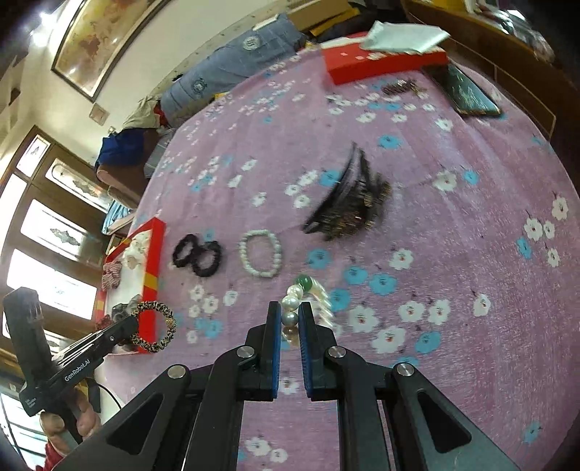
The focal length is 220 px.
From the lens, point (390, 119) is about twenty-three centimetres away.
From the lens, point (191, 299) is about twenty-eight centimetres away.
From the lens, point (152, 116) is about one hundred fifty-five centimetres away.
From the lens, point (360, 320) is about seventeen centimetres away.
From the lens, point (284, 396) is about seventeen centimetres away.
